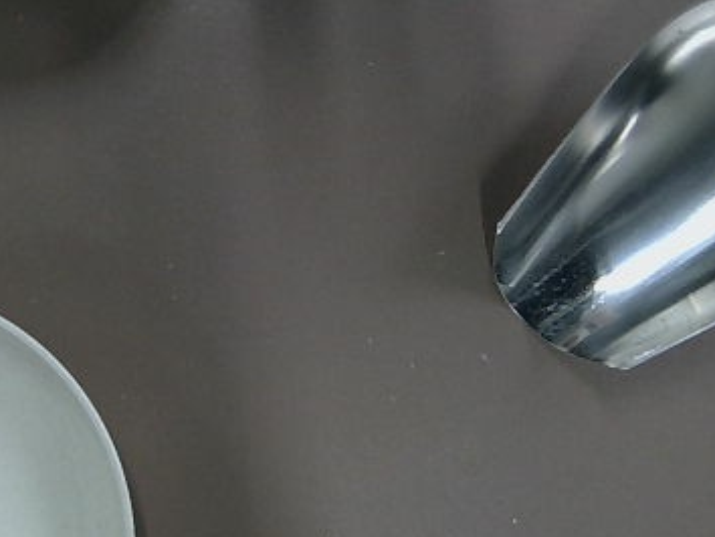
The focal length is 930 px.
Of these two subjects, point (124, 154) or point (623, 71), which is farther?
point (124, 154)

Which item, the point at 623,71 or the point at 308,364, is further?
the point at 308,364

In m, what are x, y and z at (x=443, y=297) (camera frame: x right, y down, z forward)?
(0.032, 0.011, 0.364)

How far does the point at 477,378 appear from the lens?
364 mm

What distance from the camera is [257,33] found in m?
0.362

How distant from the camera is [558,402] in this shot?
14.37 inches

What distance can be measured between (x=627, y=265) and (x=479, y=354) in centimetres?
6.2

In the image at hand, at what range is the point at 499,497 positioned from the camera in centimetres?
36.4

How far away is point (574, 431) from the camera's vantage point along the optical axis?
36.5 centimetres

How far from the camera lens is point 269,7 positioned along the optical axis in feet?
1.188

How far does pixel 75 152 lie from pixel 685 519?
0.894 ft

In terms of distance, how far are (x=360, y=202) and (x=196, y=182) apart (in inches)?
2.53

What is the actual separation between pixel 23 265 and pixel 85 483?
0.089m

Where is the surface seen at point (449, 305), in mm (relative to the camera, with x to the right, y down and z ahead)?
(35, 14, 364)

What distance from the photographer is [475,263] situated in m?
0.364

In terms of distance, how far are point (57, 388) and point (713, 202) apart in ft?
0.811

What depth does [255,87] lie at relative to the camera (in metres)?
0.362

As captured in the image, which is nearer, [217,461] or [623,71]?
[623,71]

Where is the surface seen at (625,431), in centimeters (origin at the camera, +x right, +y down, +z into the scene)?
(10.0, 6.1, 36.5)

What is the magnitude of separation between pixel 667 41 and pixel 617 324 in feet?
0.330

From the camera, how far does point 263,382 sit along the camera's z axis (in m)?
0.362
